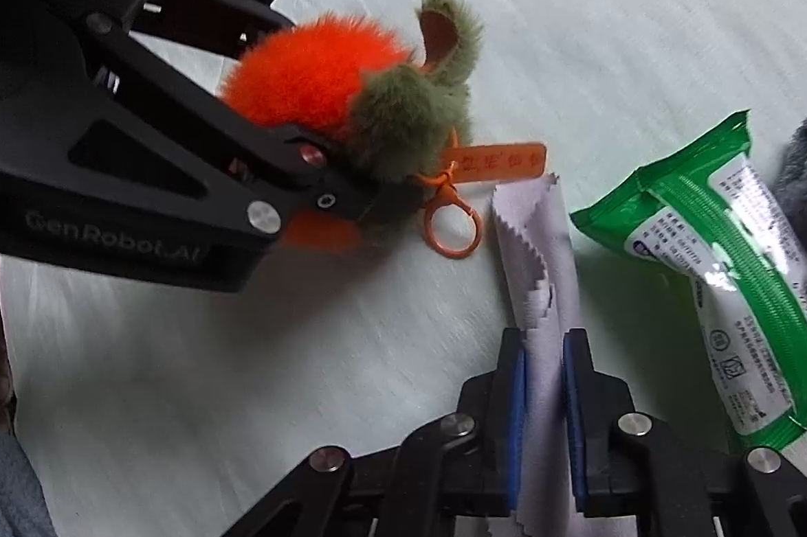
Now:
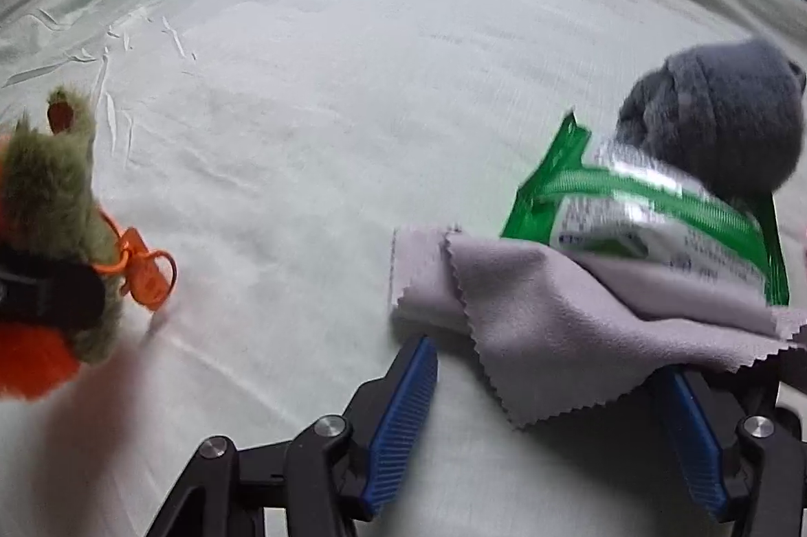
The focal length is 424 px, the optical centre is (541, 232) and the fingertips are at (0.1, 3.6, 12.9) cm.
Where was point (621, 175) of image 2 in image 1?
[732, 216]
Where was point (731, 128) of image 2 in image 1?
out of view
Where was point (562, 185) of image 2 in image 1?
[673, 191]
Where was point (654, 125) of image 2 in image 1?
[806, 182]
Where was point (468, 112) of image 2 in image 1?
[646, 52]
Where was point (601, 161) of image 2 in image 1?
[725, 188]
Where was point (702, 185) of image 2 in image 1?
out of view
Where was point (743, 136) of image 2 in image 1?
out of view
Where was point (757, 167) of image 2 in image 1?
out of view
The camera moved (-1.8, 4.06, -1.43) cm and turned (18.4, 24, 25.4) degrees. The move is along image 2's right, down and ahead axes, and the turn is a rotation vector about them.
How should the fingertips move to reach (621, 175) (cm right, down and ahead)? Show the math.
Same point in image 1: (732, 216)
Lens distortion: small
With the camera's turn undone = (732, 216) rotated by (-18.4, -24, -25.4) degrees = (554, 310)
Shift in y = 310 - 175 = 135 px
Pixels from centre = 310 - 232 = 78 px
Depth = (focal length * move down - pixels from centre * move ahead) / shift = (424 * 4.06 - 78 * (-1.43)) / 135 = (1721.44 - (-111.54)) / 135 = 1832.98 / 135 = 13.6 cm
Right of the camera = (x - centre x) * depth / focal length = (621 - 541) * 13.6 / 424 = 2.6 cm
Down from the camera = (y - centre y) * depth / focal length = (175 - 232) * 13.6 / 424 = -1.8 cm
From the fingertips = (right, down, depth) - fingertips = (2.6, -1.8, 13.6) - (0.1, 3.6, 12.9) = (2.5, -5.4, 0.7) cm
Would closing now pinch that exact spot? no
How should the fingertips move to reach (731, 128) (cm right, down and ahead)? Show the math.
Same point in image 1: out of view, so can't triangulate
Depth by eye: about 13.6 cm
Right of the camera: about 6.7 cm
Down from the camera: about -3.7 cm
From the fingertips = (right, down, depth) - fingertips = (6.7, -3.7, 13.6) - (0.1, 3.6, 12.9) = (6.6, -7.3, 0.7) cm
Would closing now pinch that exact spot? no
